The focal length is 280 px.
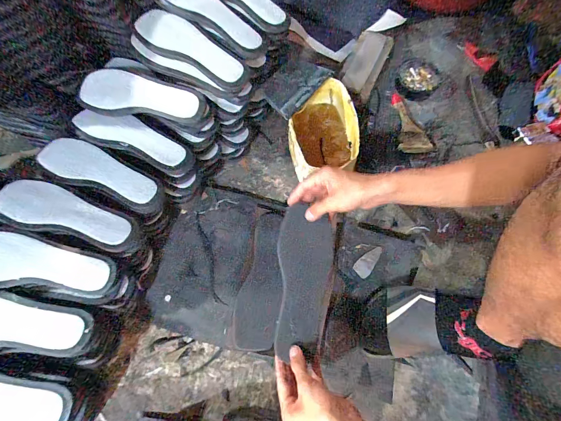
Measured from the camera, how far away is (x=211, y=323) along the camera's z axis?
1.713 ft

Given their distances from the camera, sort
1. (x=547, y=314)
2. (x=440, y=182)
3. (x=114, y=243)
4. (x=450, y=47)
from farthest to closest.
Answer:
(x=450, y=47) → (x=114, y=243) → (x=440, y=182) → (x=547, y=314)

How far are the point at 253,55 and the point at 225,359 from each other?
0.556 m

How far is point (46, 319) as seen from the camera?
1.359ft

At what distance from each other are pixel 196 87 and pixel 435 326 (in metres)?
0.580

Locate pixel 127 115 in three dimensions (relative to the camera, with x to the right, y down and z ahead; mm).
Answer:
(-283, -176, 523)

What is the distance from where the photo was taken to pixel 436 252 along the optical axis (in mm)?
560

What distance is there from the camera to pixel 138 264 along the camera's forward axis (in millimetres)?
511

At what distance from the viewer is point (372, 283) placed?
1.736 ft

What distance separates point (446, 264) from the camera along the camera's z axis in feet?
1.818

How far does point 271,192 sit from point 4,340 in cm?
48.3

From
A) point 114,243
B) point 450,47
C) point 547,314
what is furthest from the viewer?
point 450,47

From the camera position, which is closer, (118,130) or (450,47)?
(118,130)

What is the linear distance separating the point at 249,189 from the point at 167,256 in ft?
0.717

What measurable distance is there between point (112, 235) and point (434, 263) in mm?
587

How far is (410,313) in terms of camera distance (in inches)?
18.33

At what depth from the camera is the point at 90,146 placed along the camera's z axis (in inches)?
20.16

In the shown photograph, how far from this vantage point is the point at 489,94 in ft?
2.205

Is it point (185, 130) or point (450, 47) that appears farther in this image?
point (450, 47)

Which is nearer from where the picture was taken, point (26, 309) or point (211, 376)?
point (26, 309)

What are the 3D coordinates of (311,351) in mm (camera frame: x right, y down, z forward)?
(53, 244, 490)

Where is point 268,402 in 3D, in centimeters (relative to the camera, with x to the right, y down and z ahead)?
(-2.0, 32.5, 47.9)

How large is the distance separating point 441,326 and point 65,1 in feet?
2.836
